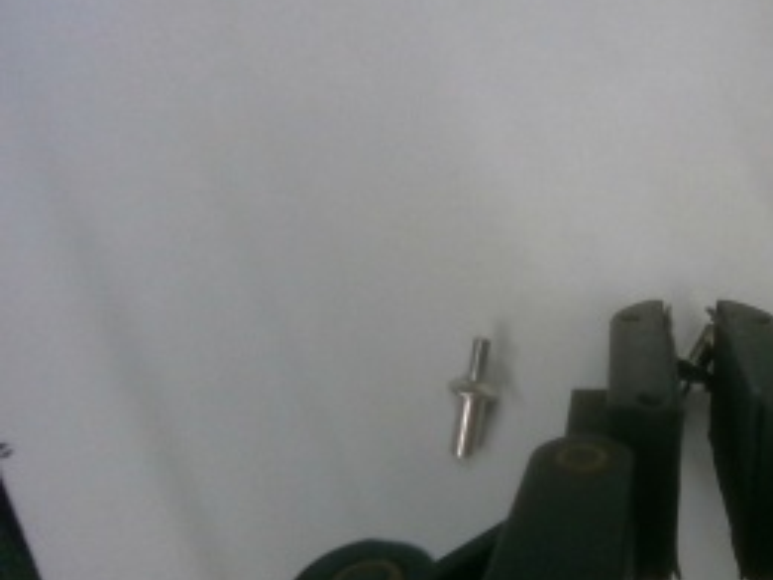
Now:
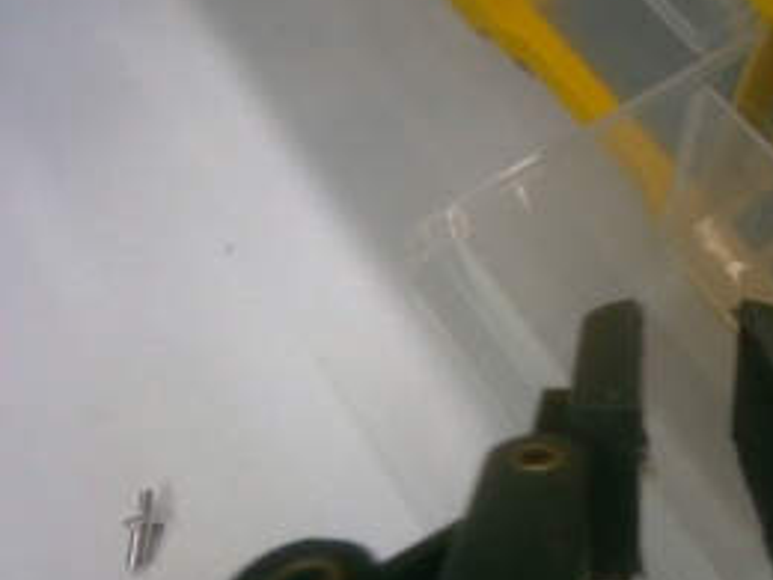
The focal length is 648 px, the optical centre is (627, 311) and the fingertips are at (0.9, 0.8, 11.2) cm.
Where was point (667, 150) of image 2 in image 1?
out of view
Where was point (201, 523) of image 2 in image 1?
[543, 395]
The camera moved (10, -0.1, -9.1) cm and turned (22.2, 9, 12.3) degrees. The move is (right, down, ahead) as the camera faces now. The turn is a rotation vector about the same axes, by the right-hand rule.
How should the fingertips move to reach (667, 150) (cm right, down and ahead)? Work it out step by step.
Match in image 1: out of view, so can't triangulate
Depth ≈ 15.8 cm
Right of the camera = (x - centre x) · depth / focal length = (667 - 627) · 15.8 / 648 = 1.0 cm
Down from the camera = (y - centre y) · depth / focal length = (150 - 311) · 15.8 / 648 = -3.9 cm
Offset = (right, down, depth) - fingertips = (1.0, -3.9, 15.8) - (0.9, 0.8, 11.2) = (0.1, -4.7, 4.6) cm
Would the fingertips close on that exact spot? no
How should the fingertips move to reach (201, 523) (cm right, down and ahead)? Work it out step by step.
Match in image 1: (543, 395)
Lens distortion: small
Without the rotation = (543, 395) rotated by (-22.2, -9, -12.3) degrees = (469, 718)
Shift in x = 469 - 201 = 268 px
Pixels from centre = 469 - 627 = -158 px
Depth = (focal length · move right - pixels from centre · move ahead) / shift = (648 · 10 - (-158) · (-9.1)) / 268 = (6480 - 1437.8) / 268 = 5042.2 / 268 = 18.8 cm
Right of the camera = (x - centre x) · depth / focal length = (201 - 627) · 18.8 / 648 = -12.4 cm
Down from the camera = (y - centre y) · depth / focal length = (523 - 311) · 18.8 / 648 = 6.2 cm
Offset = (right, down, depth) - fingertips = (-12.4, 6.2, 18.8) - (0.9, 0.8, 11.2) = (-13.3, 5.4, 7.6) cm
Would the fingertips close on that exact spot? no
